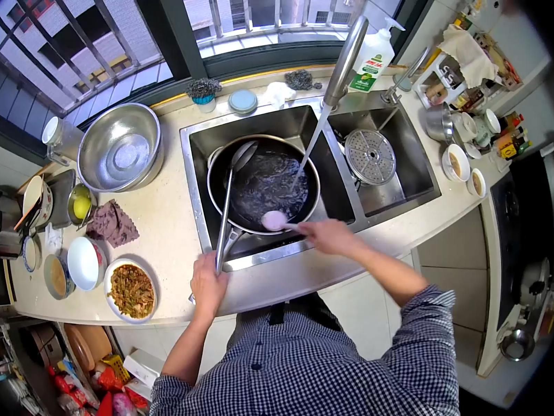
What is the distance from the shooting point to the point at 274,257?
0.502m

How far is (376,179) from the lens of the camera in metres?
0.650

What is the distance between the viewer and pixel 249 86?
54.0 centimetres

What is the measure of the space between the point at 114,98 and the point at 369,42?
2.743ft

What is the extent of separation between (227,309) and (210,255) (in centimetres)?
14.5

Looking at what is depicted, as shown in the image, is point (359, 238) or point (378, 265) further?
point (359, 238)

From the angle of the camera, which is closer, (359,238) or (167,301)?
(359,238)

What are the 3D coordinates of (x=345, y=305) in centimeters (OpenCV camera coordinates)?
(45.9, 63.6, 125.1)

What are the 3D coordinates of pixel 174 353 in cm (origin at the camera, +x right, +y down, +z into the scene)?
(-18.8, 28.4, 30.4)

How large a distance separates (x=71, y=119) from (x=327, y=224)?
3.285 feet

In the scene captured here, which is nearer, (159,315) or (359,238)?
(359,238)

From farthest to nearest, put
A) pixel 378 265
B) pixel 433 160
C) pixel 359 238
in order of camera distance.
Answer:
pixel 433 160 → pixel 359 238 → pixel 378 265

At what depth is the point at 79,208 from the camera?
1.383ft

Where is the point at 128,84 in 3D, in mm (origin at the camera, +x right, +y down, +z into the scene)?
(-532, -453, 539)

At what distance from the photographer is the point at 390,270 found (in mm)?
317

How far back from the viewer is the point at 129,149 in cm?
45.9

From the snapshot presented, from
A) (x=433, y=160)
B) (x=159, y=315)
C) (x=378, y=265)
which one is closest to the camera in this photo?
(x=378, y=265)

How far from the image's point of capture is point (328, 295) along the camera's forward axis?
4.158 feet

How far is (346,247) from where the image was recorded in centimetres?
35.0

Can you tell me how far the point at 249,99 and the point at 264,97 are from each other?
0.045m

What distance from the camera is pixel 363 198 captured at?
0.756 metres

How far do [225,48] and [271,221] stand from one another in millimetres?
616

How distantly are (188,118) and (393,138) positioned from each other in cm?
72.8
